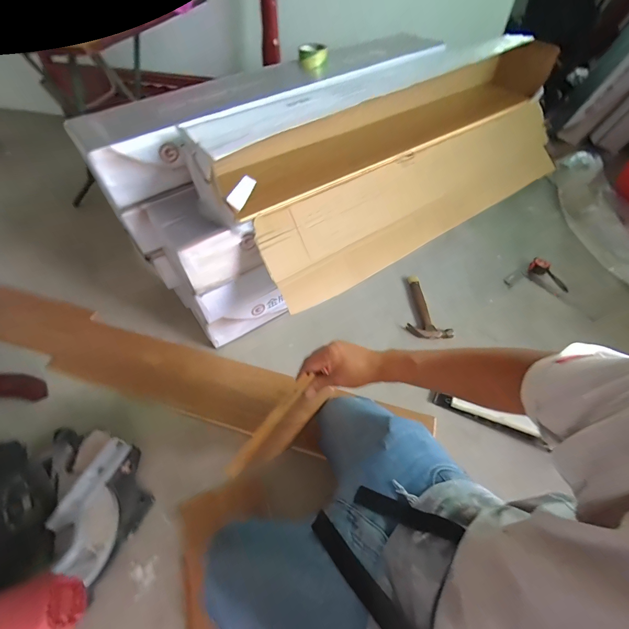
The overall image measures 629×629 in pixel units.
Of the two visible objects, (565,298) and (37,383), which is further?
(565,298)

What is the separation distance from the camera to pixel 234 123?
0.78 meters

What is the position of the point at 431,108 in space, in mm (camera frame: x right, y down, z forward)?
(408, -718, 1105)

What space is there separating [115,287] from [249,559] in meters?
1.52

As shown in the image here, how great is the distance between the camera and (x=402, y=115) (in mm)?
1124

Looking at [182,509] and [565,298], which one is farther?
[565,298]

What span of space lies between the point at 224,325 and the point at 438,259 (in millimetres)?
834

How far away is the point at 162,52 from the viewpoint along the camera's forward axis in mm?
1409

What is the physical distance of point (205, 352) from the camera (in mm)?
1013

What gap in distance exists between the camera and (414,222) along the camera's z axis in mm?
1000

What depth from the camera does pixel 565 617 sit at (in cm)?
23.0

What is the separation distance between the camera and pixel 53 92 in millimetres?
1207

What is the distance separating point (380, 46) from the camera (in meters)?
1.01

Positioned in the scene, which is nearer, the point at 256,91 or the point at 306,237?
the point at 306,237

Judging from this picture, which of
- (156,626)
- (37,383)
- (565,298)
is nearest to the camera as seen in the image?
(156,626)

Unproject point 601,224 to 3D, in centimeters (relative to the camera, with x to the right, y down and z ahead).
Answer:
(120.8, -38.1, 133.7)

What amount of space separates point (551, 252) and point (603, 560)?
134.9 centimetres

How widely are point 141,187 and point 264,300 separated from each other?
1.508 feet

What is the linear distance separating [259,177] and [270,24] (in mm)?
783

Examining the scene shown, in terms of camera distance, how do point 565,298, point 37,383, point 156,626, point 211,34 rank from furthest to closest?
1. point 211,34
2. point 565,298
3. point 37,383
4. point 156,626

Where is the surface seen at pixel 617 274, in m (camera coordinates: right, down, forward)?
(1.167, -0.152, 1.222)

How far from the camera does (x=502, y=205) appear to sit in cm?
131.9

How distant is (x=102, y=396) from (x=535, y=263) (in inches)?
63.23
